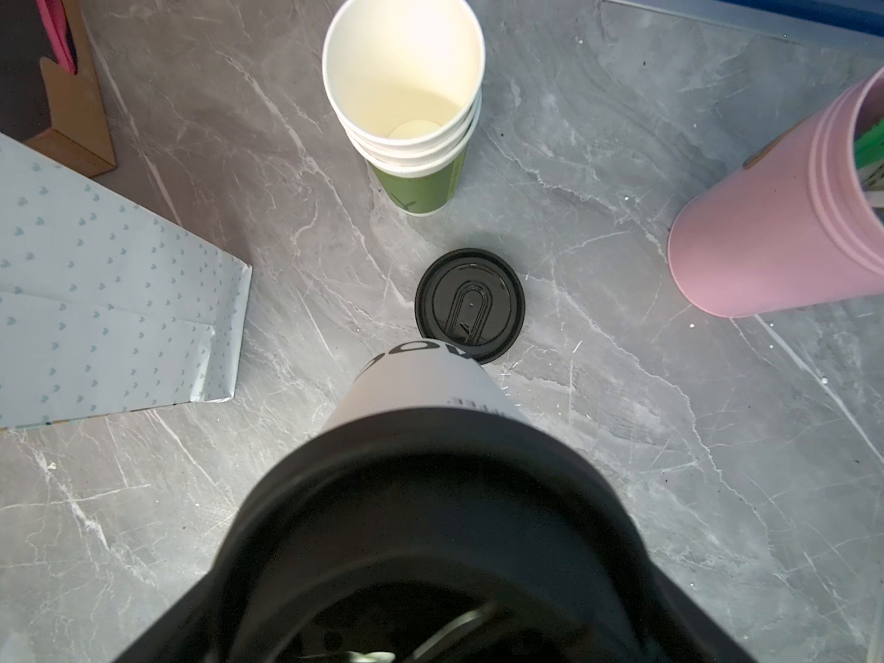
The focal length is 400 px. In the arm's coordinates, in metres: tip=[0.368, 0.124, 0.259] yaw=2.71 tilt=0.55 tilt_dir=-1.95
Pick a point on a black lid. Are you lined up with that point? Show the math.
Black lid: at (469, 307)
Going straight down, the gripper lands at: (447, 435)
Error right in the picture ≈ 0.017 m
Error up in the picture ≈ 0.097 m
Picture right, in the arm's axes = (cos(yaw), sin(yaw)) = (cos(2.71), sin(2.71)) = (-0.908, 0.418)
Picture up, in the arm's axes = (-sin(yaw), cos(yaw)) = (-0.418, -0.908)
Move = error right * picture right + error up * picture up = 0.017 * (-0.908, 0.418) + 0.097 * (-0.418, -0.908) = (-0.056, -0.081) m
New position = tip + move = (0.368, 0.124) + (-0.056, -0.081) = (0.312, 0.043) m
Length of the move = sqrt((-0.056)^2 + (-0.081)^2) = 0.098 m
Lined up (within 0.02 m)? 0.098 >= 0.02, so no
